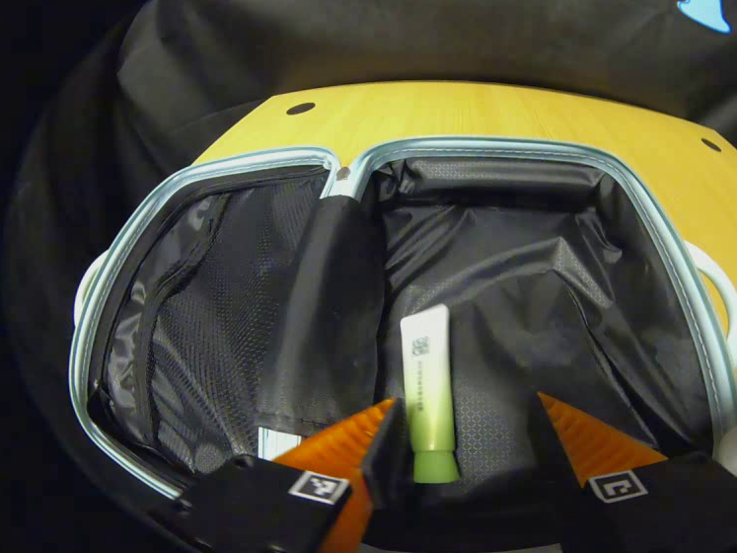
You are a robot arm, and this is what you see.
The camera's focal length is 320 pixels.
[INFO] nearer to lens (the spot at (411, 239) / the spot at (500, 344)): the spot at (500, 344)
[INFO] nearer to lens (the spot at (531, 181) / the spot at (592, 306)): the spot at (592, 306)
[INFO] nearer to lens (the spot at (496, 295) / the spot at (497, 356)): the spot at (497, 356)
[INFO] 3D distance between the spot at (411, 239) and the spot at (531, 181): 0.112 m
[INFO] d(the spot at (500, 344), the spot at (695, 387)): 0.126 m
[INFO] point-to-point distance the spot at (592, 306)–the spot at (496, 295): 0.071 m
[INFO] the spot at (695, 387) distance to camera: 0.088 m
